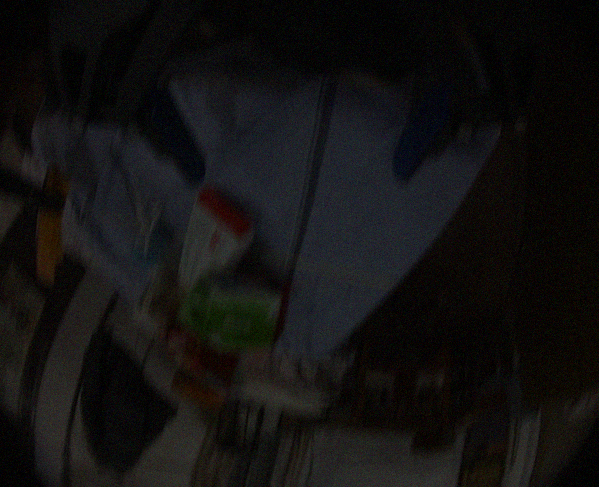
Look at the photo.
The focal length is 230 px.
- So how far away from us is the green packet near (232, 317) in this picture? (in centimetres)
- About 17.5 centimeters.
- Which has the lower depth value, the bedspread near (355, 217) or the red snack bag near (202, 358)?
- It's the bedspread.
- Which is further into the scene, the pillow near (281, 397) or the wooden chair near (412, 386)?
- That would be the pillow.
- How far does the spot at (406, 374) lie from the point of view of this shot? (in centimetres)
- Maybe 79.5 centimeters.
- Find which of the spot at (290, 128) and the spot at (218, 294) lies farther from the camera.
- I think the spot at (218, 294).
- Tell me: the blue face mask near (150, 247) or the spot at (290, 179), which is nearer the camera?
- The spot at (290, 179) sits closer.
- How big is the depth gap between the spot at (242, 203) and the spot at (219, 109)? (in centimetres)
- The spot at (242, 203) is 5.3 centimeters farther back.
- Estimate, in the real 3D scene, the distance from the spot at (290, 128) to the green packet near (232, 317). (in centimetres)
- Approximately 14.4 centimeters.
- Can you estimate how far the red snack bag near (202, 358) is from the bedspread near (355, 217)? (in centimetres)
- Around 18.4 centimeters, point to point.
